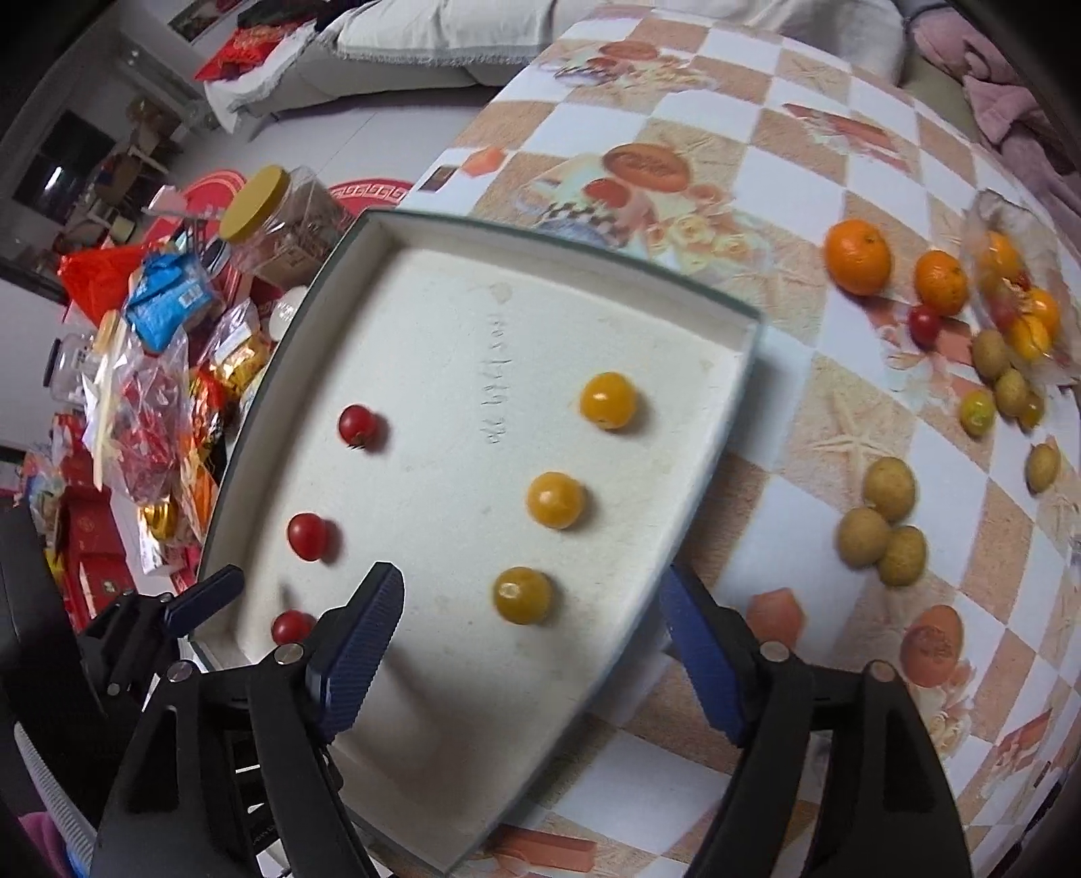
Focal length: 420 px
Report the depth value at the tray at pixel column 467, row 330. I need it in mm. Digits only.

195

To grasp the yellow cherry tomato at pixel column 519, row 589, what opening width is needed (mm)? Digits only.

23

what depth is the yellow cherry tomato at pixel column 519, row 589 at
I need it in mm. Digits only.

151

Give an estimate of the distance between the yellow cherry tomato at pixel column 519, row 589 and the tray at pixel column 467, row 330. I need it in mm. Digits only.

124

